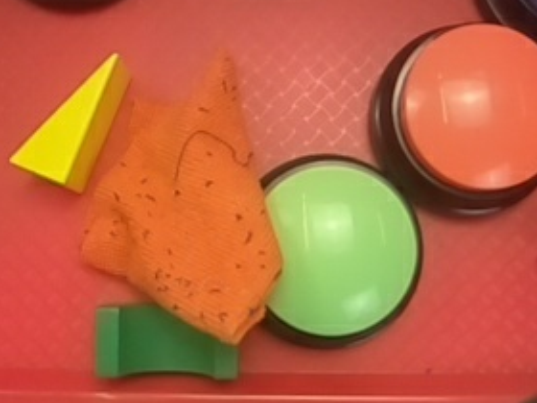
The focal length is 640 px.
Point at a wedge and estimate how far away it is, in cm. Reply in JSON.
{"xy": [71, 123], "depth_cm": 26.8}
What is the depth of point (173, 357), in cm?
28.3
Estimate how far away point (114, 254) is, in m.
0.283
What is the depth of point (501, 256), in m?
0.299
